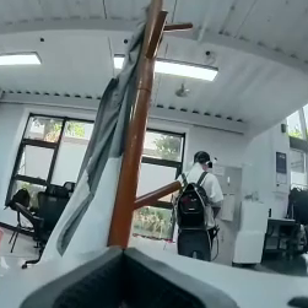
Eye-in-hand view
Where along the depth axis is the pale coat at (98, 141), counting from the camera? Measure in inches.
approximately 13.2 in
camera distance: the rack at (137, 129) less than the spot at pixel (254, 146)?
yes
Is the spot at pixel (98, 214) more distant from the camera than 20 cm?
yes
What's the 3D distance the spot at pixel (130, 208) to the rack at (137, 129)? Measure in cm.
approximately 12.9 cm
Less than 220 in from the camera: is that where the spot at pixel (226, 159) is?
yes
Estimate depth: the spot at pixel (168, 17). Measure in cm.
approximately 179.9 cm
